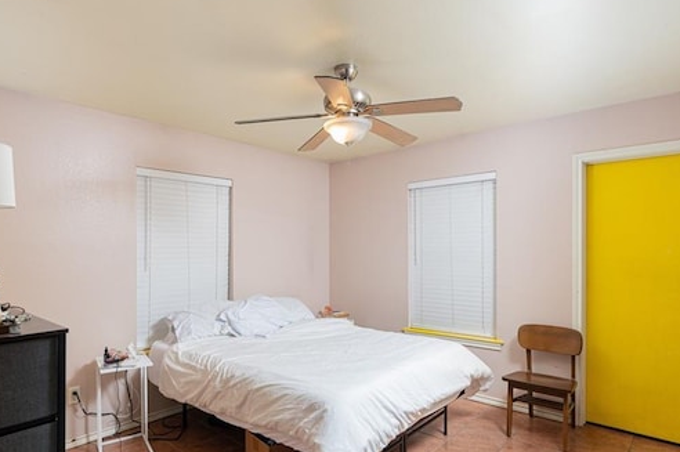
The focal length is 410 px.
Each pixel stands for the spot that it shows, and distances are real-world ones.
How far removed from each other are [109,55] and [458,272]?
10.9ft

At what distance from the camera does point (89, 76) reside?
8.53ft

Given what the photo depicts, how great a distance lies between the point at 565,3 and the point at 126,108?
2.93m

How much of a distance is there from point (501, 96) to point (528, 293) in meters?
1.69

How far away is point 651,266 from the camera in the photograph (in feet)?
10.1

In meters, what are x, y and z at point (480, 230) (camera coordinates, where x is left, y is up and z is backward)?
(-1.34, -0.05, -3.90)

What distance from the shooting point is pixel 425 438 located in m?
3.00

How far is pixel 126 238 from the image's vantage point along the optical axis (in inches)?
129

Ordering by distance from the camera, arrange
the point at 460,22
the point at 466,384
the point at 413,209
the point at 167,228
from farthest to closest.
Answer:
the point at 413,209 > the point at 167,228 > the point at 466,384 > the point at 460,22

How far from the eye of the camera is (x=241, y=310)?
3.53 metres

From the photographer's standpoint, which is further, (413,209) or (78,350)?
(413,209)

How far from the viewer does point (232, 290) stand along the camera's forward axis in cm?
401

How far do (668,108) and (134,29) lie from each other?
3488 millimetres

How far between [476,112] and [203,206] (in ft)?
8.37

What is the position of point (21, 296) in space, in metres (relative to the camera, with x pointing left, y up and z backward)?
(2.16, -0.48, -2.70)

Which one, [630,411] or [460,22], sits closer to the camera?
[460,22]

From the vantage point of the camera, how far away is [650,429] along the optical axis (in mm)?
3005

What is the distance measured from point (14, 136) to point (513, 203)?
12.7 feet

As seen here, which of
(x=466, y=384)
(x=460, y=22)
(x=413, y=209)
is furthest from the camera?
(x=413, y=209)

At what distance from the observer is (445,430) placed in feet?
10.0

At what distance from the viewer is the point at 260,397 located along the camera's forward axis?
2.24m

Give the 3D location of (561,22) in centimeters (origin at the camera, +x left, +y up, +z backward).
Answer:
(-108, 99, -207)

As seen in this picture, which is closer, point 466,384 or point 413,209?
point 466,384
